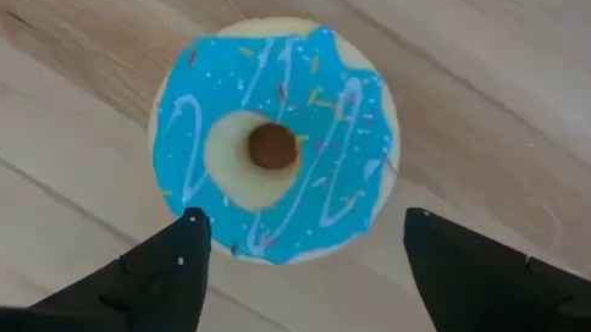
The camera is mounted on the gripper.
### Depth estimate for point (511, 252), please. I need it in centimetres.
about 8.0 centimetres

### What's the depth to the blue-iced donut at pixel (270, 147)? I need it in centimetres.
about 13.1 centimetres

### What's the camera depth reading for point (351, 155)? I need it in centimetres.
about 12.2 centimetres

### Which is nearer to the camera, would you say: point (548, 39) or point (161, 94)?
point (161, 94)

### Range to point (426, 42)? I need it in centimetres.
about 14.1 centimetres

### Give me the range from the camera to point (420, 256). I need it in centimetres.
about 9.9 centimetres

